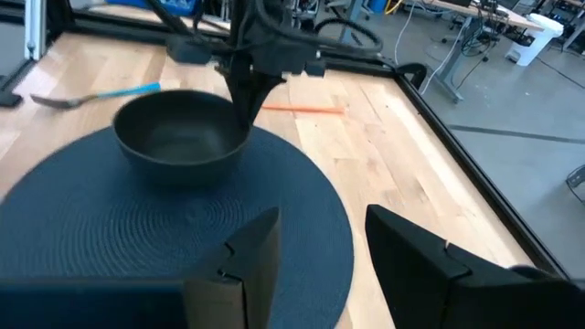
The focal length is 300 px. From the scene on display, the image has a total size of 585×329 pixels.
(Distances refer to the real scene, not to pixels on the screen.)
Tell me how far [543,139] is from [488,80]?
3.365 ft

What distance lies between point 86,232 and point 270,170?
0.225 m

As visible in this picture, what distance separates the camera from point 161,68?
1.790ft

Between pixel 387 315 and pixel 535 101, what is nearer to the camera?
pixel 387 315

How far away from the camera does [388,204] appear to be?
0.431 m

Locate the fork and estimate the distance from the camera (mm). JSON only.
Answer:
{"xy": [96, 94], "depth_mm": 454}

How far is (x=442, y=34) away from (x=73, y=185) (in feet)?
16.010

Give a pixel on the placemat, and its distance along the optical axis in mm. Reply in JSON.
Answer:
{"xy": [137, 238], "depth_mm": 307}

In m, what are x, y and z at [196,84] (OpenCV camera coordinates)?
(-0.176, -0.149, 0.536)

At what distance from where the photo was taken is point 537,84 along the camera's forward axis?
3.661 meters

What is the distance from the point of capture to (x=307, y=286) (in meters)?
0.313

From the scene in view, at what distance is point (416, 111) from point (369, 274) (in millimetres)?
437

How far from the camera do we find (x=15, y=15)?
1.732 feet

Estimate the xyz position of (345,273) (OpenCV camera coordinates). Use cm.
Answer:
(5.9, 12.0, 33.3)

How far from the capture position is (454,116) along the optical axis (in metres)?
2.565

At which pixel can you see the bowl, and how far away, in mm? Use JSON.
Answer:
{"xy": [178, 137], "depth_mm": 394}

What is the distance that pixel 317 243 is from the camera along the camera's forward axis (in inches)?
13.94

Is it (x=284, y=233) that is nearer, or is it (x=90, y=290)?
(x=90, y=290)

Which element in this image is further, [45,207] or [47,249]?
[45,207]

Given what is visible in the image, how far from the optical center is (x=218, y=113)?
39.4 centimetres
